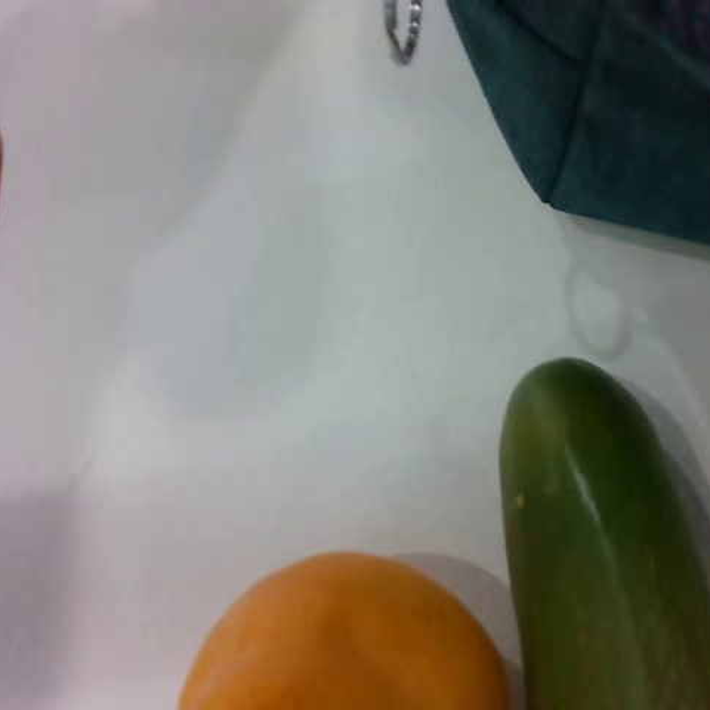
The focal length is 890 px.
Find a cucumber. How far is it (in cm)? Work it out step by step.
Pixel: (616, 548)
Edge pixels: (508, 553), (688, 529)
Size in the image = √((688 − 508)² + (553 − 529)²) = 182 px
True size ≈ 4.2 cm
Distance = focal length × true size / size in the image = 890 × 4.2 / 182 = 20.5 cm
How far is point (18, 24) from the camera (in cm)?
35.8
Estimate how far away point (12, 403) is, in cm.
29.5
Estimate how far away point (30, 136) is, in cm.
33.2
